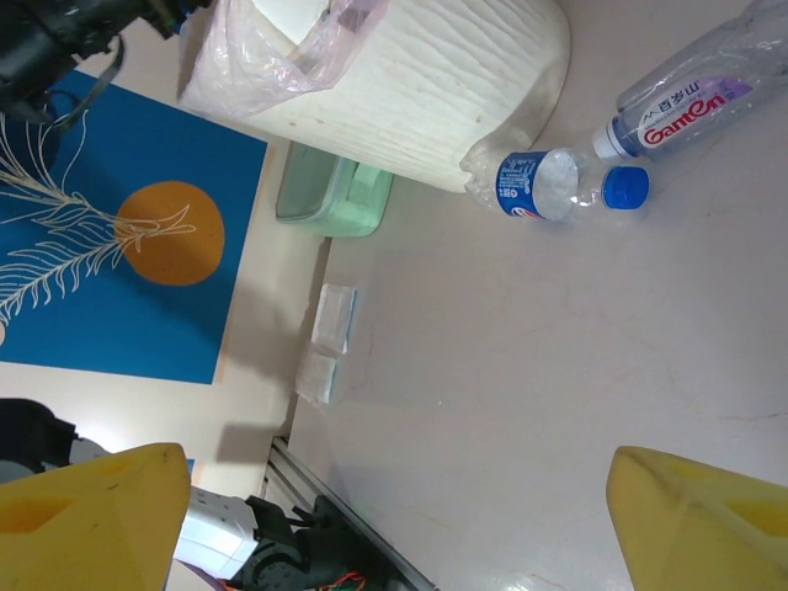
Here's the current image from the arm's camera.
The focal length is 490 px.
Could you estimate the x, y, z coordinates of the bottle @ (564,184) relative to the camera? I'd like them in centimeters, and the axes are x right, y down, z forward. 13.4, -8.6, 37.3
